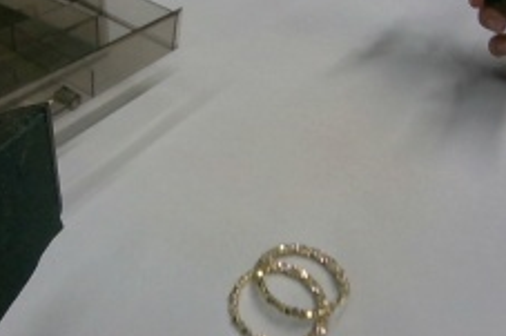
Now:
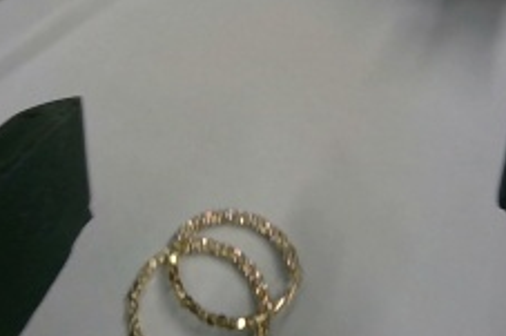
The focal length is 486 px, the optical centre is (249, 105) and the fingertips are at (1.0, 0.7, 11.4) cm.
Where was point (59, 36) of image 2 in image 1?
[168, 129]
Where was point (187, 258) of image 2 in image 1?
[269, 274]
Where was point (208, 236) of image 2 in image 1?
[282, 261]
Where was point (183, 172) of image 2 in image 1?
[262, 219]
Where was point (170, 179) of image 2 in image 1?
[253, 224]
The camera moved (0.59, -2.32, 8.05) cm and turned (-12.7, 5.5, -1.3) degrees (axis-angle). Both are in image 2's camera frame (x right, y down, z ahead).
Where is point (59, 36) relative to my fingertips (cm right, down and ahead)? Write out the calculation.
In image 1: (168, 129)
Lens distortion: small
Without the rotation = (168, 129) rotated by (12.7, -5.5, 1.3) degrees = (118, 17)
Disparity in x = 118 - 59 = 59 px
Pixels from centre = 118 - 249 = -131 px
Depth = (focal length * move right - pixels from centre * move ahead) / disparity = (486 * 0.59 - (-131) * 8.05) / 59 = (286.74 - (-1054.55)) / 59 = 1341.29 / 59 = 22.7 cm
Right of the camera = (x - centre x) * depth / focal length = (59 - 249) * 22.7 / 486 = -8.9 cm
Down from the camera = (y - centre y) * depth / focal length = (36 - 105) * 22.7 / 486 = -3.2 cm
From the fingertips = (right, down, depth) - fingertips = (-8.9, -3.2, 22.7) - (1.0, 0.7, 11.4) = (-9.9, -3.9, 11.3) cm
Would the fingertips close on that exact spot? no
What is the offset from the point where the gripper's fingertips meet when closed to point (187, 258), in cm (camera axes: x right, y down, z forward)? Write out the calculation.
In image 1: (269, 274)
Lens distortion: small
Without the rotation = (269, 274) rotated by (12.7, -5.5, 1.3) degrees = (220, 160)
Disparity in y = 160 - 258 = -98 px
Pixels from centre = 160 - 105 = 55 px
Depth = (focal length * move down - pixels from centre * move ahead) / disparity = (486 * (-2.32) - 55 * 8.05) / (-98) = (-1127.52 - 442.75) / (-98) = -1570.27 / (-98) = 16.0 cm
Right of the camera = (x - centre x) * depth / focal length = (187 - 249) * 16.0 / 486 = -2.0 cm
Down from the camera = (y - centre y) * depth / focal length = (258 - 105) * 16.0 / 486 = 5.0 cm
From the fingertips = (right, down, depth) - fingertips = (-2.0, 5.0, 16.0) - (1.0, 0.7, 11.4) = (-3.0, 4.3, 4.6) cm
Would the fingertips close on that exact spot? no
